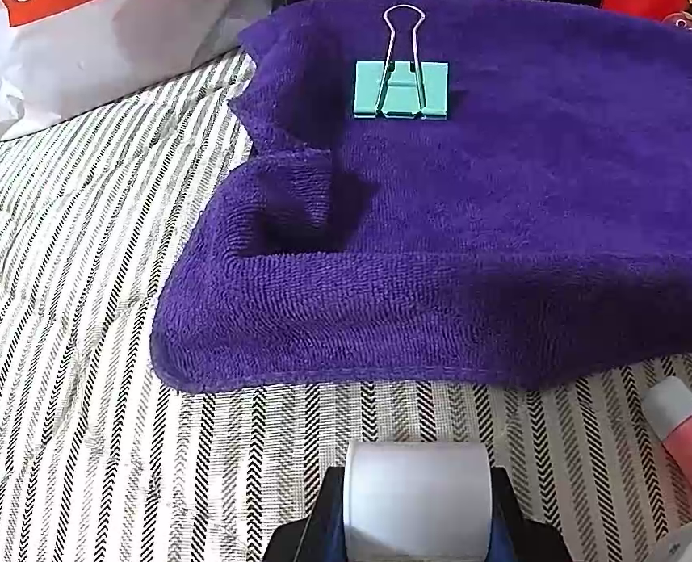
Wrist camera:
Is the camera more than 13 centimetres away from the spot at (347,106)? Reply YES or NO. YES.
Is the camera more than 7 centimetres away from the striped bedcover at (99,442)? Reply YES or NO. YES.
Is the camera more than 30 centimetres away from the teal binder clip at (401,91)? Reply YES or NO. NO.
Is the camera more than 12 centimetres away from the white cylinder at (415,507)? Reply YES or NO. NO.
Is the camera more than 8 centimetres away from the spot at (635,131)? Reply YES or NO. YES.
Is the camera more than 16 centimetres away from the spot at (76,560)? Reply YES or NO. NO.
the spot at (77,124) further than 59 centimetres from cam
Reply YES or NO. NO.
